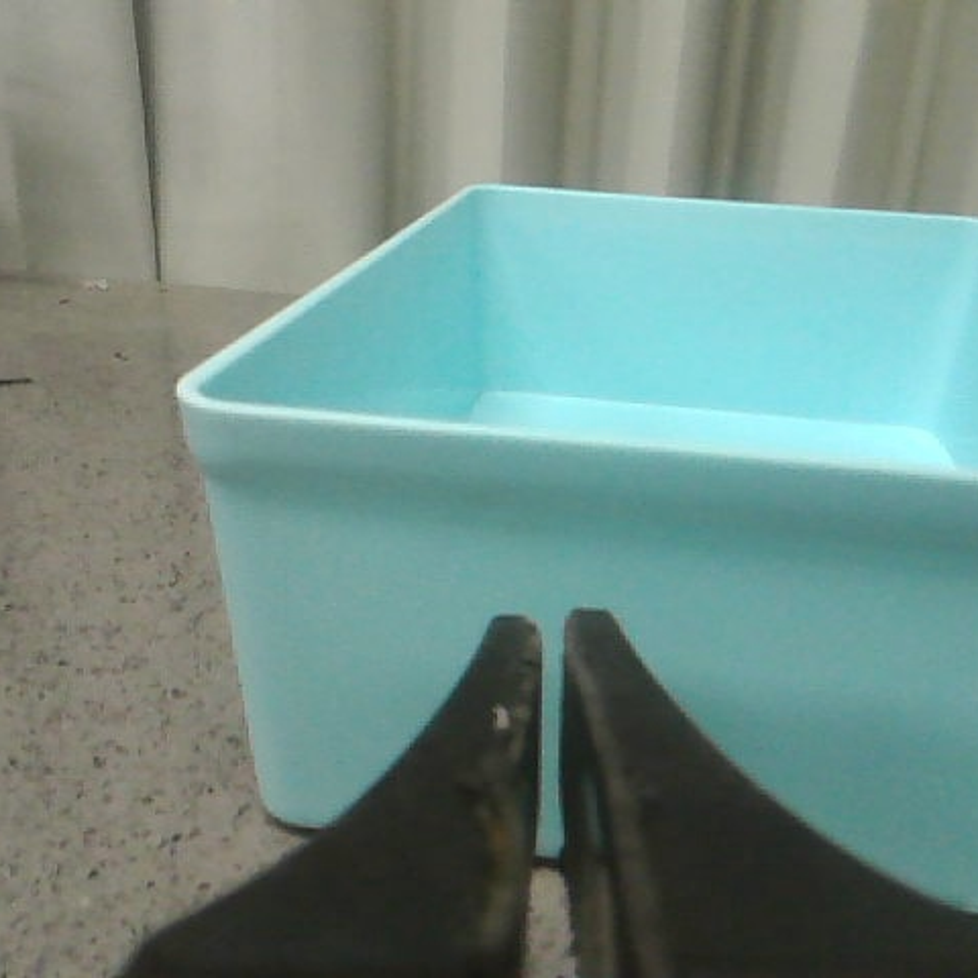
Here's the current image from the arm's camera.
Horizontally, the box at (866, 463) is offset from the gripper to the right.
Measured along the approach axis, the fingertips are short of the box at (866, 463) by 2.5 in.
